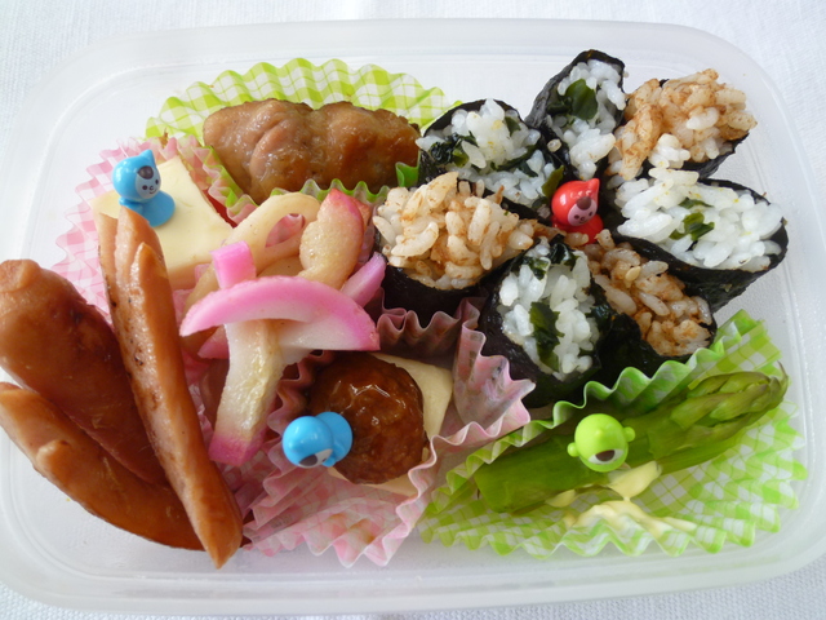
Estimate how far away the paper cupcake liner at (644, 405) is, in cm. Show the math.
Endpoints: (424, 541), (782, 371)
Actual size ≈ 10.4 cm
Apparent size = √((782 − 424)² + (541 − 371)²) = 396 px
Focal length ≈ 570 px
Distance from the camera = focal length × actual size / apparent size = 570 × 10.4 / 396 = 15.0 cm
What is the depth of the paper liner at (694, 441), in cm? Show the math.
Endpoints: (422, 538), (782, 366)
Actual size ≈ 10.5 cm
Apparent size = √((782 − 422)² + (538 − 366)²) = 399 px
Distance from the camera = focal length × actual size / apparent size = 570 × 10.5 / 399 = 15.0 cm
